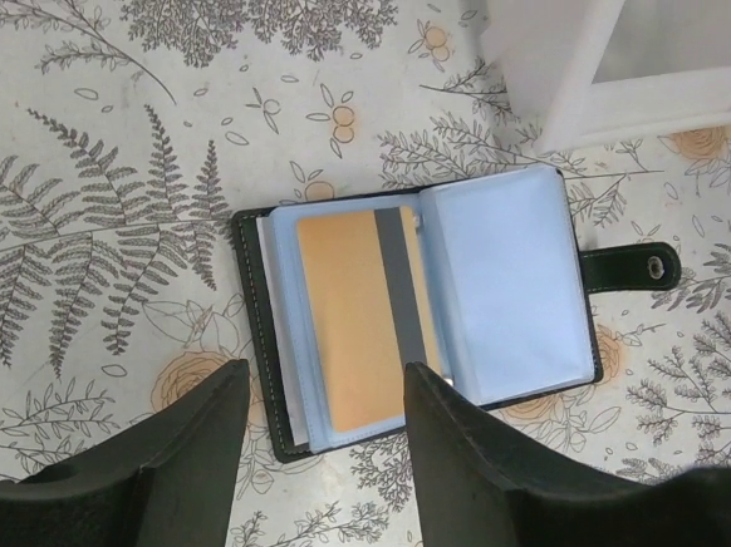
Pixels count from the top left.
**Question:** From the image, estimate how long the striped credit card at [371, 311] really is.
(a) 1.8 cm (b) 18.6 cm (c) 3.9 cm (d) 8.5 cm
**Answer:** (d) 8.5 cm

